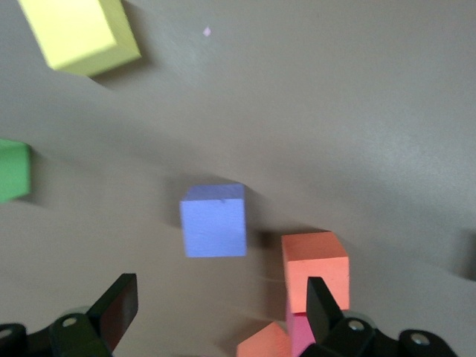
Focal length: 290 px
To tap the green cube seen at (11, 171) on the edge nearest to the gripper, which edge should the gripper aim for, left or right as seen by the camera?
=> Right.
If the picture were mirrored horizontally, on which side of the green cube seen at (11, 171) would the purple block seen at (214, 220) show up, left or right?
=> Left.
